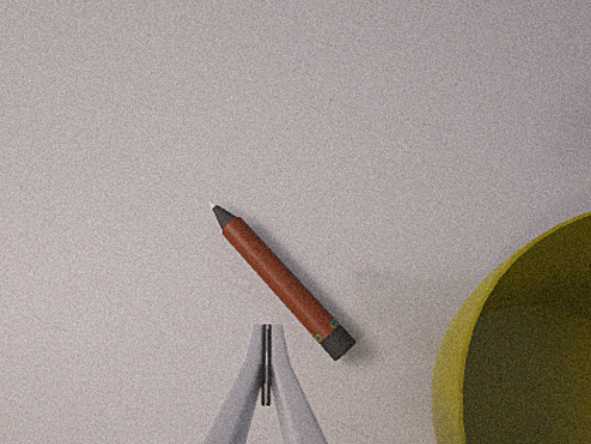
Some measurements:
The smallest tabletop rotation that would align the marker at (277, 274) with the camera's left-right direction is 48°.
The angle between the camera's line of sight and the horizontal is 67°.
